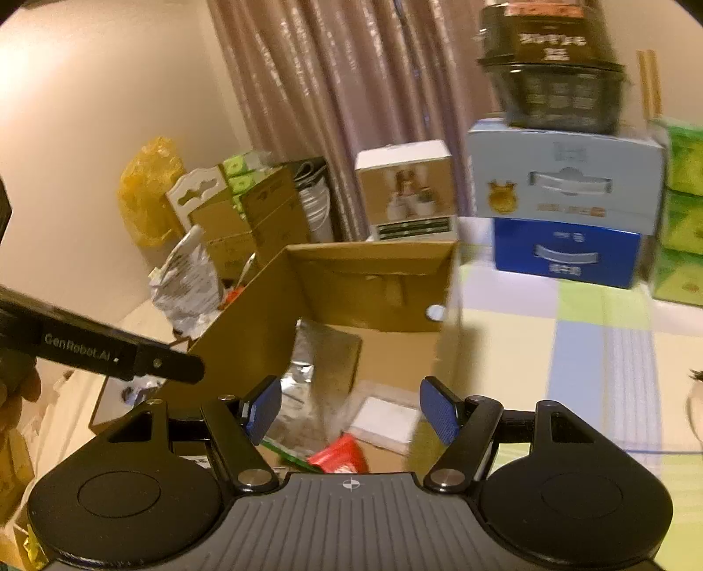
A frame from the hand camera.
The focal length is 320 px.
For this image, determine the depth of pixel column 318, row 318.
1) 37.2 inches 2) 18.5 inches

2

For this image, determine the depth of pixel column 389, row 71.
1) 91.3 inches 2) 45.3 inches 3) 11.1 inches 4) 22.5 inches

2

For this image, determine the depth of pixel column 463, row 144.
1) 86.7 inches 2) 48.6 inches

2

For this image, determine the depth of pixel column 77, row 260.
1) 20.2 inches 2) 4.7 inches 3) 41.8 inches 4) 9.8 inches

3

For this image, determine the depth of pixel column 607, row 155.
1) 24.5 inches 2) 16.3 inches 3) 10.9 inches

3

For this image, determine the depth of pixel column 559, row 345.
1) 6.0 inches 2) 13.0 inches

2

